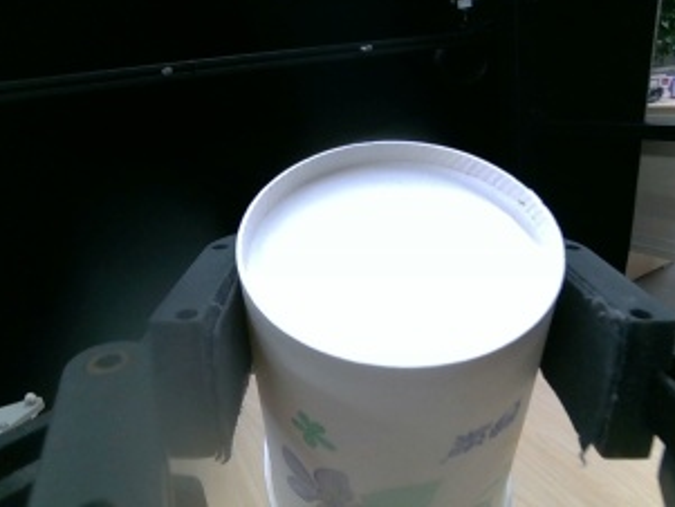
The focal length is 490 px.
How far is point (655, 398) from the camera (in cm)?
7.2
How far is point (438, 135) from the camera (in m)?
1.38
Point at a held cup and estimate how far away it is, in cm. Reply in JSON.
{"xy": [398, 339], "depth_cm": 7.1}
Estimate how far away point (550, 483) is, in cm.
35.6
